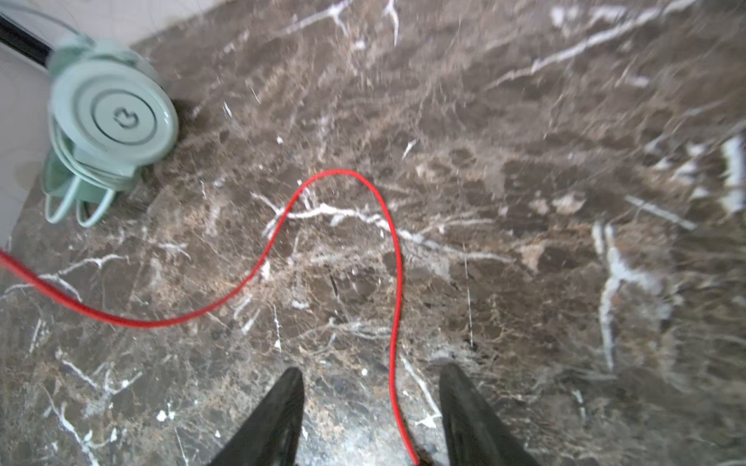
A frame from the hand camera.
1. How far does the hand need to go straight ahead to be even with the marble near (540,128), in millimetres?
119 millimetres
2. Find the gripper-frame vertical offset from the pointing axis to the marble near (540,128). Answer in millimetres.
up 66 millimetres
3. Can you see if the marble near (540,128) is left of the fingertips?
no
